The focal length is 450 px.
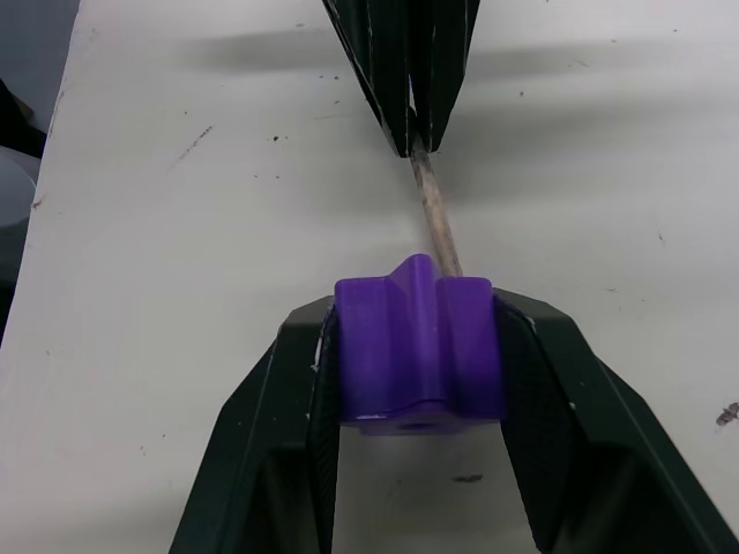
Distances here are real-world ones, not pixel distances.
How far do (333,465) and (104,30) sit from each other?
16.3 cm

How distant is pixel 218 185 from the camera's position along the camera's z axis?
0.412 feet

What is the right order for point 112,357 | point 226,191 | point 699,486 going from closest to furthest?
1. point 699,486
2. point 112,357
3. point 226,191

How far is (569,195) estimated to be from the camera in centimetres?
12.6

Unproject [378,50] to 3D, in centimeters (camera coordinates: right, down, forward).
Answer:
(0.2, -4.7, 9.5)

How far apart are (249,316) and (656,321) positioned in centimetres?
9.9

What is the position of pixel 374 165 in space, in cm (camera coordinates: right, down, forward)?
(0.2, -3.0, 12.8)

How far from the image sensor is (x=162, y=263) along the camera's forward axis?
115mm

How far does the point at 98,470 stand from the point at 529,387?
8.8cm

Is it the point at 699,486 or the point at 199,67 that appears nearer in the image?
the point at 699,486

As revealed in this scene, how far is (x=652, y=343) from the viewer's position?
108 mm

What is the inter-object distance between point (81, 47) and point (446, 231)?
13.8cm

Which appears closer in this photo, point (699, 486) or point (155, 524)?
point (699, 486)

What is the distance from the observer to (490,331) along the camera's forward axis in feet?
0.277

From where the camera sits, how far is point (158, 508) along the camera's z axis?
0.297 ft

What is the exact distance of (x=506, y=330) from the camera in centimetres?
8.1

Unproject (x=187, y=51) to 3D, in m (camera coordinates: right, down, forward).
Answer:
(-0.060, -0.074, 0.150)

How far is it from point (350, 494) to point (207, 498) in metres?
0.043

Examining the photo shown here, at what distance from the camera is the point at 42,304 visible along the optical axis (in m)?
0.109

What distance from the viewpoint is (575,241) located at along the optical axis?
0.119 meters

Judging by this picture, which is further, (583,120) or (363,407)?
(583,120)

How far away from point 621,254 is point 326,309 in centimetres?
8.2

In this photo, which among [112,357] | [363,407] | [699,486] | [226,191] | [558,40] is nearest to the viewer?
[699,486]
